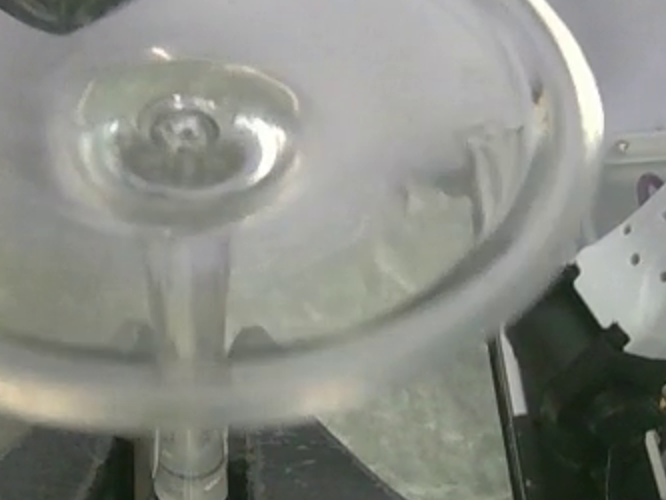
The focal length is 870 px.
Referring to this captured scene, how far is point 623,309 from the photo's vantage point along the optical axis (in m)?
0.477

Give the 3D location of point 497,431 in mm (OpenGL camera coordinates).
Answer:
(111, -125, -610)

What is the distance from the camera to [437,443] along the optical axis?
60.8 centimetres

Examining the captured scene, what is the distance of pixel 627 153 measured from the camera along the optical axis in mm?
769

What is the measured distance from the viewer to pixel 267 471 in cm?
8.5

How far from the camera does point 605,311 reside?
1.593 ft

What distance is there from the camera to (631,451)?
1.820 ft

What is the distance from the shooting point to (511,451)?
0.601m

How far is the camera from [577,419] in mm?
507

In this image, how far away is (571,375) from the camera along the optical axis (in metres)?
0.494
